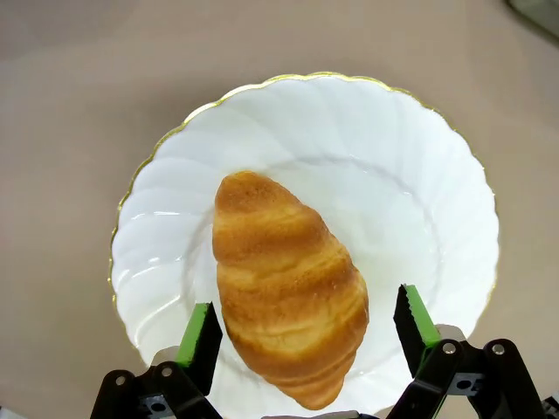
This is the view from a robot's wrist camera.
Is pixel (162, 231) more distant from the camera than 81 millimetres?
yes

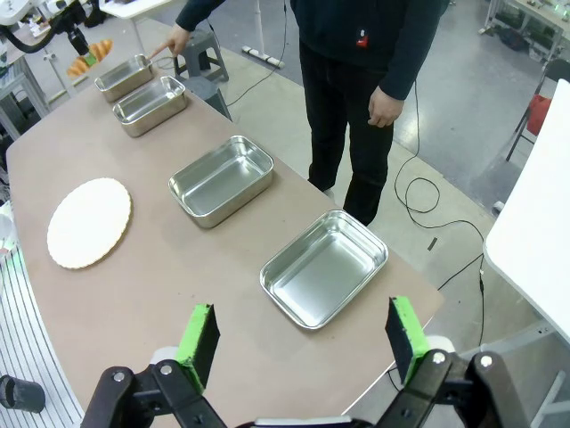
Is pixel (318, 349) more distant from the camera than 200 millimetres?
yes

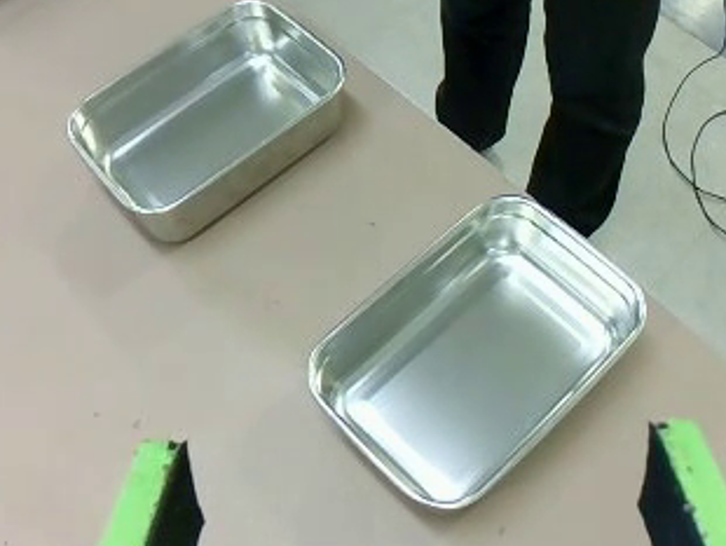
Is pixel (366, 167) more distant from the camera than 400 millimetres?
yes

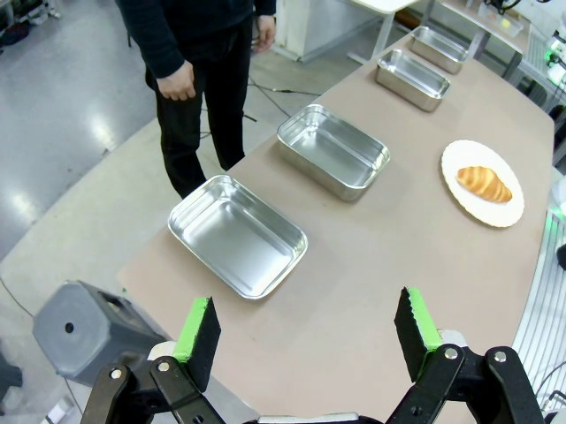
Is pixel (200, 252) more distant from the camera than 1000 millimetres?
no

